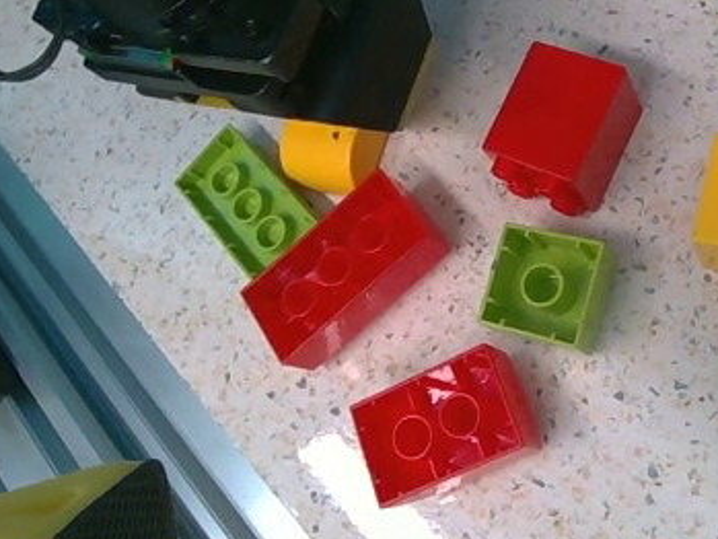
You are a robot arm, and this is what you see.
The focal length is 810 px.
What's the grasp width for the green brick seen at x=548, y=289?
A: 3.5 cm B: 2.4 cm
A
